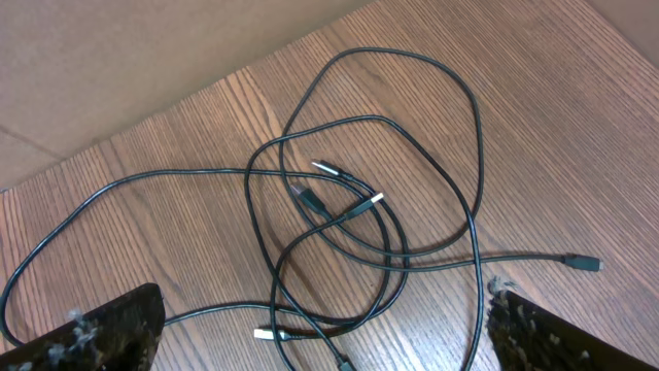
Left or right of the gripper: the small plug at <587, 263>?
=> Right.
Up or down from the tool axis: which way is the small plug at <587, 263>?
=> Down.
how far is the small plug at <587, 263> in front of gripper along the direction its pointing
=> 6.7 inches.
